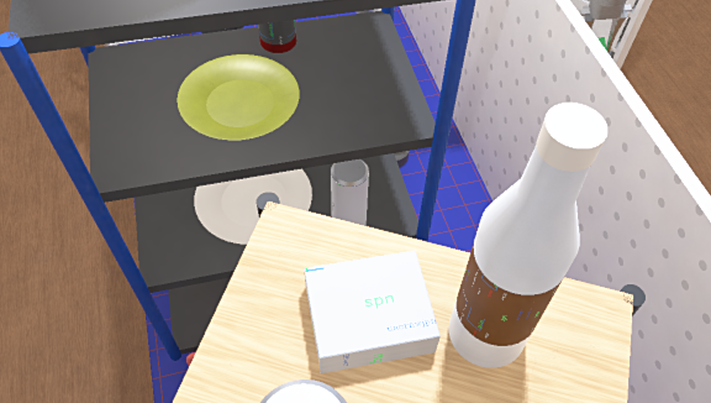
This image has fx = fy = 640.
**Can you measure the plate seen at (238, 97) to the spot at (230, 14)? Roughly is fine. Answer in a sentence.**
The distance separating the plate seen at (238, 97) and the spot at (230, 14) is roughly 245mm.

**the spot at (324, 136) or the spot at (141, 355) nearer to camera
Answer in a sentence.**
Between the spot at (141, 355) and the spot at (324, 136), the nearer to the camera turns out to be the spot at (324, 136).

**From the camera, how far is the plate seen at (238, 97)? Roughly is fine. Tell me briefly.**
The plate seen at (238, 97) is at a depth of 842mm.

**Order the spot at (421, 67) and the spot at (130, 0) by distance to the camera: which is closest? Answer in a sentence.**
Depth-wise, of the spot at (421, 67) and the spot at (130, 0), the nearer is the spot at (130, 0).

